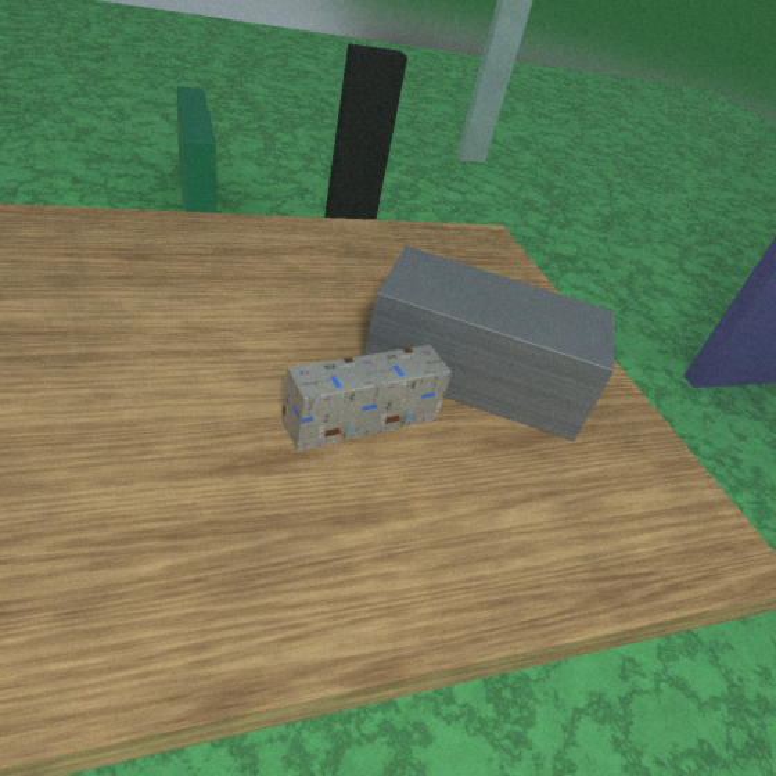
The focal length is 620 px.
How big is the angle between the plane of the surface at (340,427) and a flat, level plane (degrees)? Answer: about 90°
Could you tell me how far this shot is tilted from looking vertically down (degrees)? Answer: about 50°
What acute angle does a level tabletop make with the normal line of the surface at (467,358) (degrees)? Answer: about 0°
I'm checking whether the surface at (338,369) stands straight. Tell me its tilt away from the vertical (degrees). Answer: about 90°
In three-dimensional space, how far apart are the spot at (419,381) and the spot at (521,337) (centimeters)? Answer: about 9 cm
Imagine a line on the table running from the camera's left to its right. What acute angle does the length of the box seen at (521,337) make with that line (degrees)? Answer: about 16°
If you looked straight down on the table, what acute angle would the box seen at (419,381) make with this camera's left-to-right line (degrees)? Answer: about 27°
